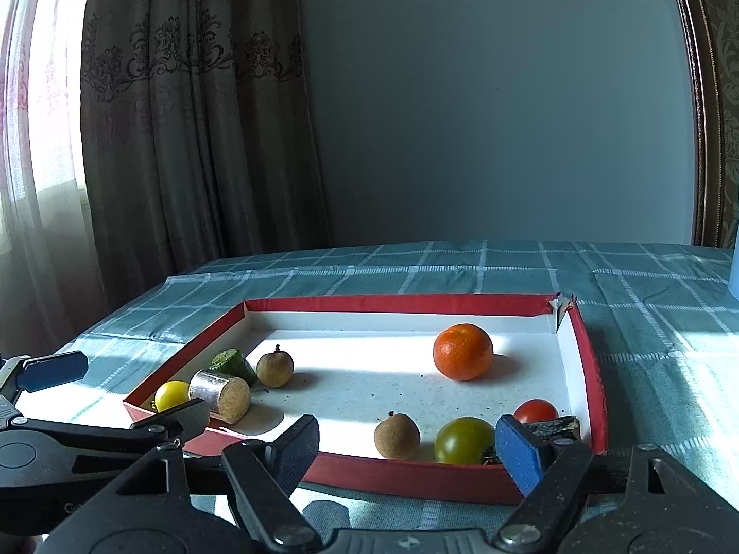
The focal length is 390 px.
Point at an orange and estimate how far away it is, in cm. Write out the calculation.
Pixel: (462, 352)
Edge pixels: (433, 357), (492, 347)
Apparent span = √((492 − 433)² + (357 − 347)²) = 60 px
Actual span ≈ 4.2 cm
Distance from the camera = focal length × actual span ÷ apparent span = 390 × 4.2 ÷ 60 = 27.3 cm
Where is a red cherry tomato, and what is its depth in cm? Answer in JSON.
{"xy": [536, 410], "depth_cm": 20.9}
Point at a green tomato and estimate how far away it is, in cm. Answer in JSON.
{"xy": [173, 394], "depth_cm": 24.0}
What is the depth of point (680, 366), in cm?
25.0
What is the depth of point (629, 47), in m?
0.683
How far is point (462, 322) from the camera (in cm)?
33.6
